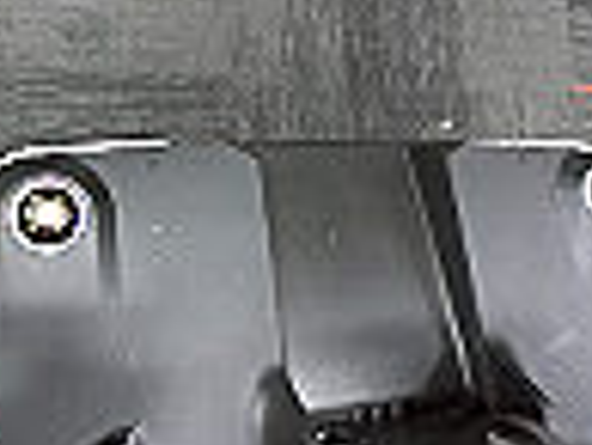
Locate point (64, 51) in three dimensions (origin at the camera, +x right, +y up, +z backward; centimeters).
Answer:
(-28.4, 21.1, -63.8)

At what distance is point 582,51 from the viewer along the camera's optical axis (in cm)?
102.0

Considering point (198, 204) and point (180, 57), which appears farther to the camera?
point (180, 57)

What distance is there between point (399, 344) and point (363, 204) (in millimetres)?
130

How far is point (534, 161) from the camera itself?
57.4 centimetres

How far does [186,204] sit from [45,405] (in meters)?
0.175

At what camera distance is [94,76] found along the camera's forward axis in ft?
2.136

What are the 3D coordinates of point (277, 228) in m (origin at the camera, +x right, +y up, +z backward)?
(-0.017, -0.005, -0.482)

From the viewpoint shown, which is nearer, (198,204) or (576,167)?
(198,204)

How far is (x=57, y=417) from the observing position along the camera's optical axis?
347 millimetres

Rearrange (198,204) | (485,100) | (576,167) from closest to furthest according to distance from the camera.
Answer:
(198,204) → (576,167) → (485,100)

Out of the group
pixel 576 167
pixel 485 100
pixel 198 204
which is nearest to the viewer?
pixel 198 204

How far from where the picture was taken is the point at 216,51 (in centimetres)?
72.7

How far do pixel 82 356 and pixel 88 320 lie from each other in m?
0.025

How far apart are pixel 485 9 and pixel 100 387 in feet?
2.799

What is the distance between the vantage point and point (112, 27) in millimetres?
668

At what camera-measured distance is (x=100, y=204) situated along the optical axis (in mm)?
386

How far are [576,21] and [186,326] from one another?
93.7 cm

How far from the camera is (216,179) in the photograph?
431mm

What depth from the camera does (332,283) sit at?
0.490m

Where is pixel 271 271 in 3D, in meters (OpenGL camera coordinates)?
(-0.020, -0.039, -0.438)

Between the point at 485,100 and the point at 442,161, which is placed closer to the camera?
the point at 442,161

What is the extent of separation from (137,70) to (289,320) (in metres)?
0.400
